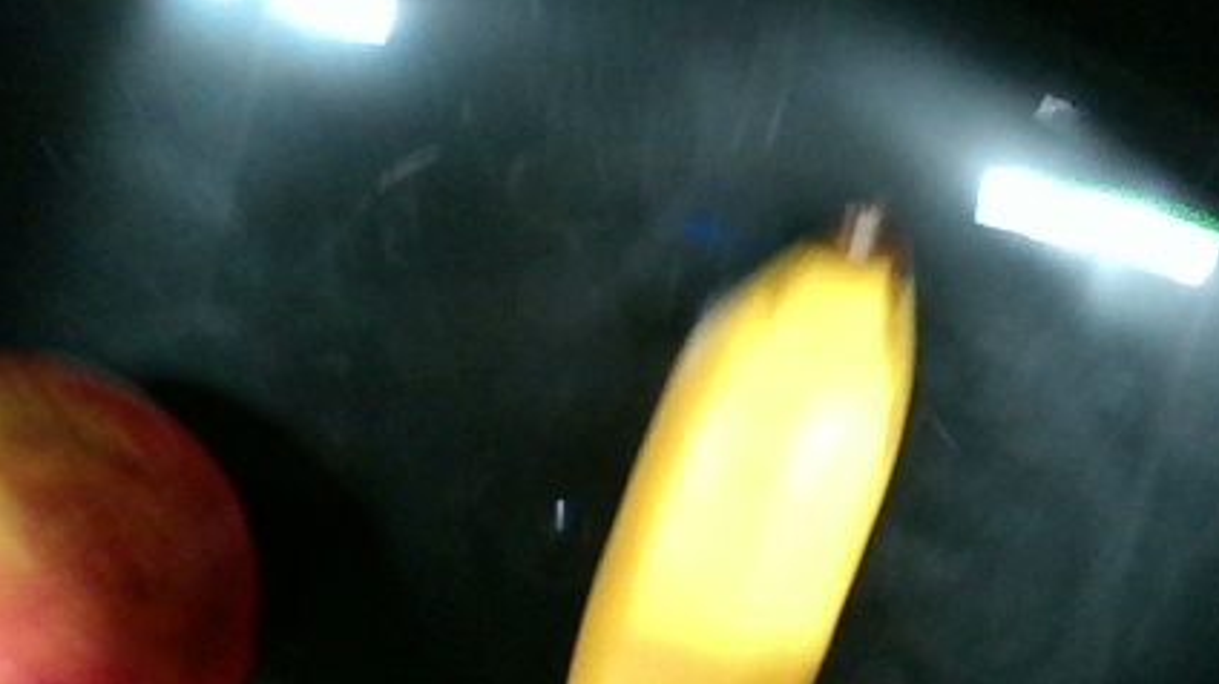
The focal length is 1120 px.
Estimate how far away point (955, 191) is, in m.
0.179
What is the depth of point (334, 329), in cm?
18.7
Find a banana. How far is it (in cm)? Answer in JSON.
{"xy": [725, 622], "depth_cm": 14.8}
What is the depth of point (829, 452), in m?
0.144
